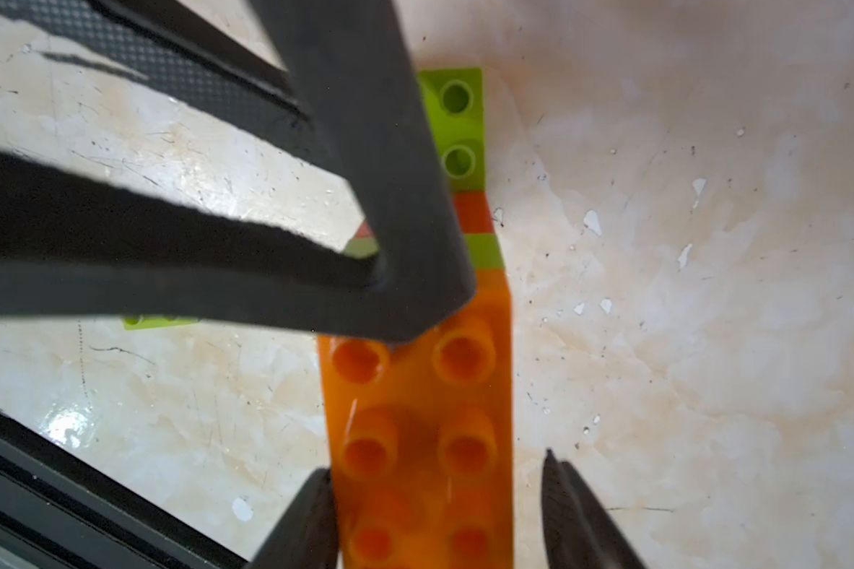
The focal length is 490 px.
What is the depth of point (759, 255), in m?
0.201
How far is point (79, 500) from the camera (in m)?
0.242
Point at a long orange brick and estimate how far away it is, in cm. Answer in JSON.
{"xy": [423, 474], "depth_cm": 8.3}
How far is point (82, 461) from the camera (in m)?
0.238
